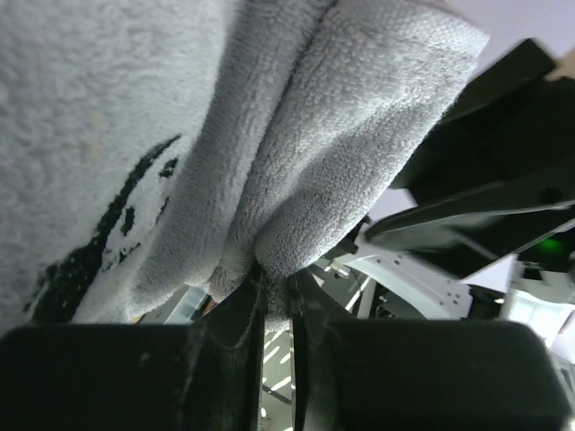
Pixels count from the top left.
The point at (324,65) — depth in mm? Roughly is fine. 100
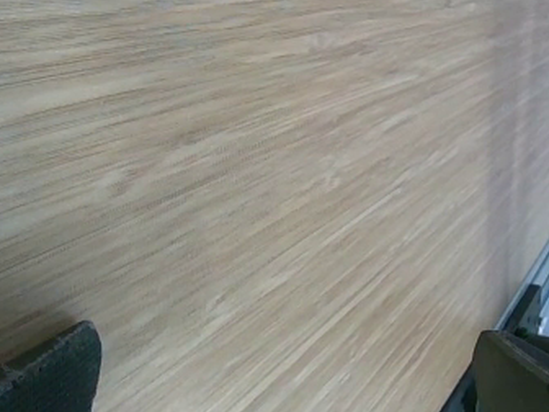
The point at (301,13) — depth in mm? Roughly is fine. 215
